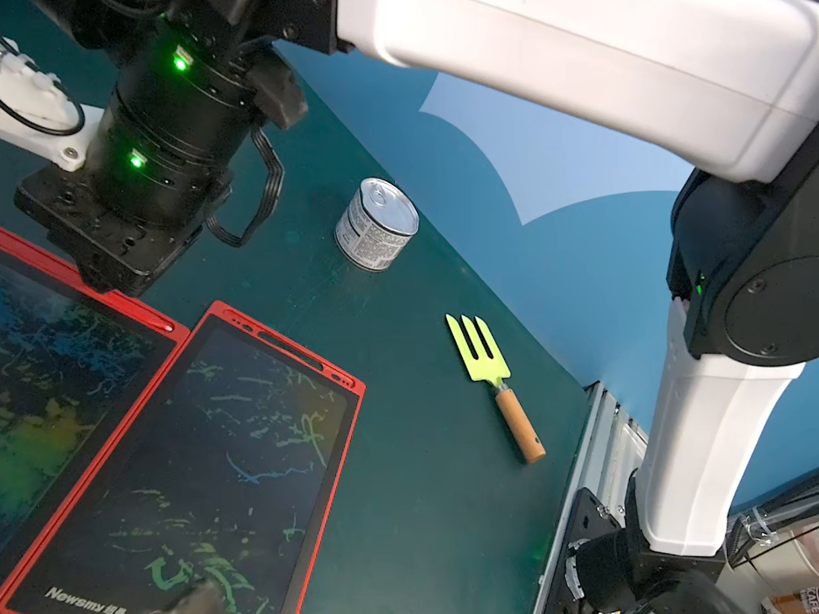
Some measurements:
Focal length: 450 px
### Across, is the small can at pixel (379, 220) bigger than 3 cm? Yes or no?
yes

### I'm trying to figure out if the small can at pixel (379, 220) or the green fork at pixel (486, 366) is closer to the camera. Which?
Looks like the small can.

